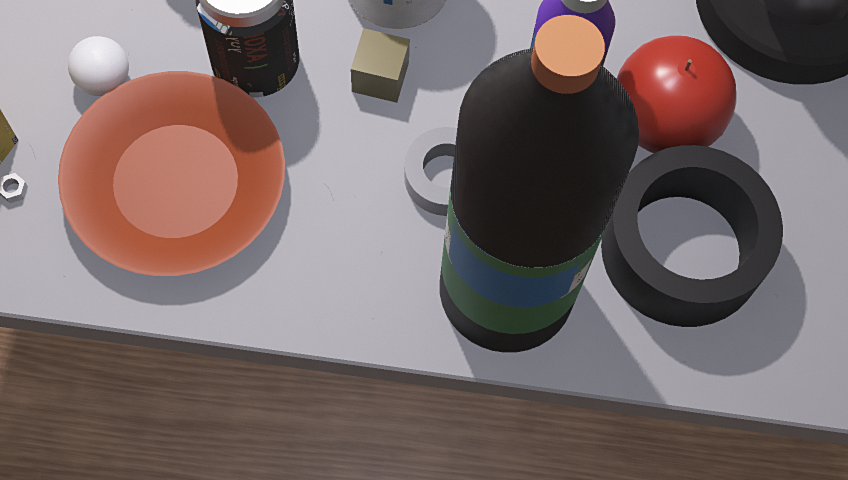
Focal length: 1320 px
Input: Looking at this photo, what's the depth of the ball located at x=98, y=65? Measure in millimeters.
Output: 864
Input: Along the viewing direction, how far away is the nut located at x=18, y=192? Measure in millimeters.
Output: 860
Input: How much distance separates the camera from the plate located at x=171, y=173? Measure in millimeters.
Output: 873
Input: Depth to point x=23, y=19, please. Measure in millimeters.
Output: 918
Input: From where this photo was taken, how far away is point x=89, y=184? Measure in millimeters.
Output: 861
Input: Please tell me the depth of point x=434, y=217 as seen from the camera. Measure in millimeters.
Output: 871
